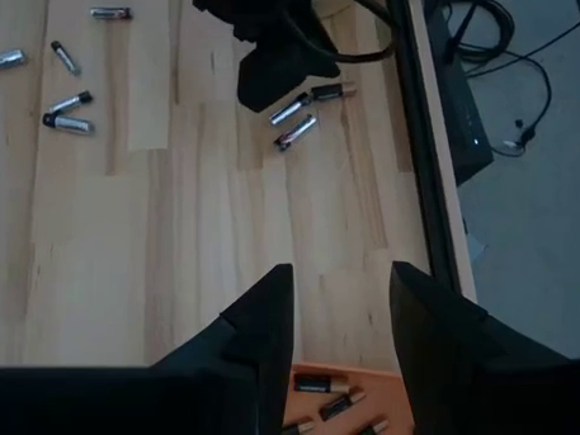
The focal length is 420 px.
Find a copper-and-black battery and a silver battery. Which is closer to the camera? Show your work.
Copper-and-black battery: at (344, 402), depth ~ 36.4 cm
Silver battery: at (8, 60), depth ~ 43.7 cm
Comparison: 36.4 < 43.7
Closer to the camera: copper-and-black battery
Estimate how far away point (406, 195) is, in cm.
42.1
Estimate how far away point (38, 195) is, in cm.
41.1
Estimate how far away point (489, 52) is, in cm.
139.2
